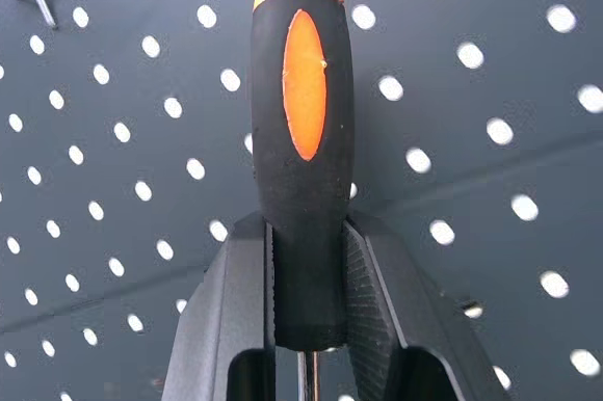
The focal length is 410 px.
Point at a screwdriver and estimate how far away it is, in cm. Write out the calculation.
Pixel: (300, 130)
Edges: (260, 200), (349, 197)
Apparent span = √((349 - 260)² + (200 - 197)²) = 89 px
True span ≈ 1.8 cm
Distance from the camera = focal length · true span / apparent span = 410 · 1.8 / 89 = 8.3 cm
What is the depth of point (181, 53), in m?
0.146
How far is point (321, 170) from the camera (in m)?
0.082
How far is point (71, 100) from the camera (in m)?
0.160
